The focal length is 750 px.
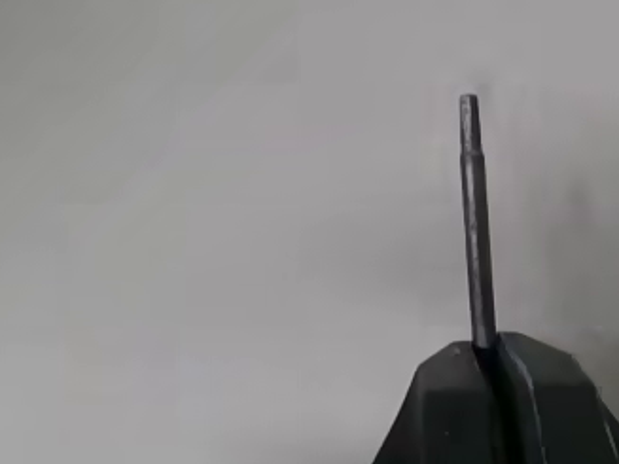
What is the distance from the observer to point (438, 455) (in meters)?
0.07

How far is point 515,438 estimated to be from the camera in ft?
0.24

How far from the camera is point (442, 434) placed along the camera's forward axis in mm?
69

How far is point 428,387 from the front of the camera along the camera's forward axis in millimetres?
78

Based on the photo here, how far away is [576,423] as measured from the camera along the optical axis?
68mm

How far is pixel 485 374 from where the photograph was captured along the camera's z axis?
8.9 cm

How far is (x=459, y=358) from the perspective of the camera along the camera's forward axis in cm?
8.5

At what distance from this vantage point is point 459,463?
65 millimetres

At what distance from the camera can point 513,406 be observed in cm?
7.6
